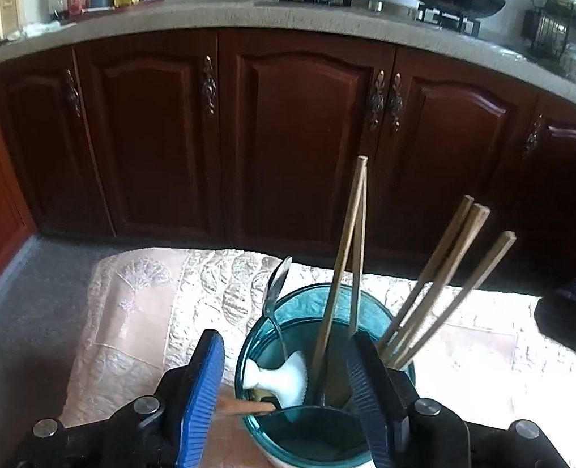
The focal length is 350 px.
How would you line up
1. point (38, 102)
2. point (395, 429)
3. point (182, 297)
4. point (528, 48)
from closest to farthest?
point (395, 429), point (182, 297), point (38, 102), point (528, 48)

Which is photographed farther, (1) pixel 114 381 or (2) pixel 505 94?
(2) pixel 505 94

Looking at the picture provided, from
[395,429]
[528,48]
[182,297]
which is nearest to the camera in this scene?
[395,429]

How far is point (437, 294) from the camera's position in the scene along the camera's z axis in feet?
0.632

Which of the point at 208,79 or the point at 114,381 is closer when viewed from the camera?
the point at 114,381

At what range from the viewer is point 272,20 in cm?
65.4

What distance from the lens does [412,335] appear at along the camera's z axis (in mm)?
205

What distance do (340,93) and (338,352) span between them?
2.205 ft

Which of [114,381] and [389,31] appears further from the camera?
[389,31]

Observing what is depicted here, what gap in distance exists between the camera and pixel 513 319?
1.126 ft

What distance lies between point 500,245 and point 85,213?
122.0 cm

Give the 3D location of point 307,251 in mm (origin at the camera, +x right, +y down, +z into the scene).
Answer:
(61, 56, 1100)

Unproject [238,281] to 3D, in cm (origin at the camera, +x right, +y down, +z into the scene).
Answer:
(-5.2, 4.9, 36.2)

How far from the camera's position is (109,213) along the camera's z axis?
1.061 meters

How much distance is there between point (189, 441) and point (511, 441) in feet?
0.262

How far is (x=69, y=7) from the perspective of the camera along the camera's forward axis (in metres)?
0.828

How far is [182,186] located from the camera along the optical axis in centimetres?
97.6

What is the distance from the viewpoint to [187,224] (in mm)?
1064

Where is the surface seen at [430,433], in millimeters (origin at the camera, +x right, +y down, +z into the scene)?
(33, 45, 66)

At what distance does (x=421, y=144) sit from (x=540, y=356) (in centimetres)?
62.6

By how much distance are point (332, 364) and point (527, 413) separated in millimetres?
268

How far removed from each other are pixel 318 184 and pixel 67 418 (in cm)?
80.5

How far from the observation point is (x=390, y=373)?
0.309 ft
